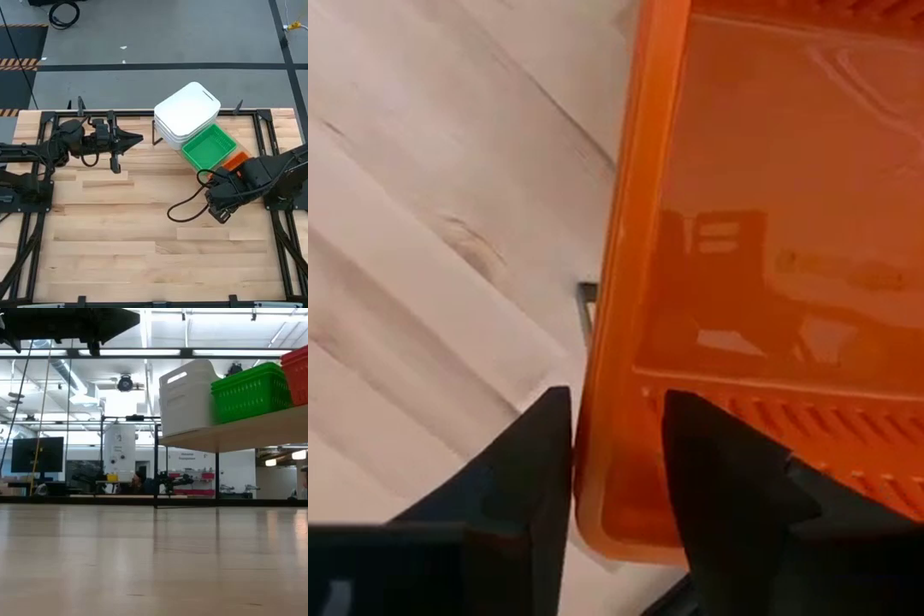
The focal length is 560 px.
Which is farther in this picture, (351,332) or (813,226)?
(351,332)

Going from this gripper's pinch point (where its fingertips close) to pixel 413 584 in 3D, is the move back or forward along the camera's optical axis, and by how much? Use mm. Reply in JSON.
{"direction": "back", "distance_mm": 75}

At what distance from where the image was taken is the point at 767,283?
0.629ft

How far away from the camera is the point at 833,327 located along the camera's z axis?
199 mm

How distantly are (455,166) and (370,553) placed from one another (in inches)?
10.63

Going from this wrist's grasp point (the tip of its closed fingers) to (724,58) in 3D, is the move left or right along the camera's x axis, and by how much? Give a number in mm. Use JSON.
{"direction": "right", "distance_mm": 31}

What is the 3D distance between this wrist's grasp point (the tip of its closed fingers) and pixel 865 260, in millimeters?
124

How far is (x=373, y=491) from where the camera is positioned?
1.058 ft

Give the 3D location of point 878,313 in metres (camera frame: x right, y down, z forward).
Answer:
(0.091, 0.002, 0.201)

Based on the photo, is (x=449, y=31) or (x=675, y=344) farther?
(x=449, y=31)

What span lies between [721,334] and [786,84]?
0.268 feet

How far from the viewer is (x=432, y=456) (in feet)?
1.051

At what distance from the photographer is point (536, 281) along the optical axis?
0.300 metres

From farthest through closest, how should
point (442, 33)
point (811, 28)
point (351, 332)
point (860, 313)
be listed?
point (351, 332), point (442, 33), point (860, 313), point (811, 28)

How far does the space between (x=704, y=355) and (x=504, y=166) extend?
0.502 feet

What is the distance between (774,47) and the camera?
0.172 m

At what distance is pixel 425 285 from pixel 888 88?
0.744 feet

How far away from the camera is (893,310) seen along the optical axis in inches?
7.91

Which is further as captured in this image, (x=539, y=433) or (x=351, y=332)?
(x=351, y=332)

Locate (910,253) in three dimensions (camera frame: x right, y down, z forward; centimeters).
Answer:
(10.0, -1.8, 19.7)

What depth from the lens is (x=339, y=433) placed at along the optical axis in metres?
0.310

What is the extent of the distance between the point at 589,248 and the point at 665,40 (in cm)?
21.9

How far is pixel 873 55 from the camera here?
0.177 meters

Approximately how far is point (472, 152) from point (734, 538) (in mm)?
249

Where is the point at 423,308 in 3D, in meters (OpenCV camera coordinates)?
(-0.106, 0.000, 0.297)

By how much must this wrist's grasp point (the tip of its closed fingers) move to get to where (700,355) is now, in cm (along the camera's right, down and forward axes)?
(2.7, -0.3, 8.5)

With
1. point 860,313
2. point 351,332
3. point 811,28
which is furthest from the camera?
point 351,332
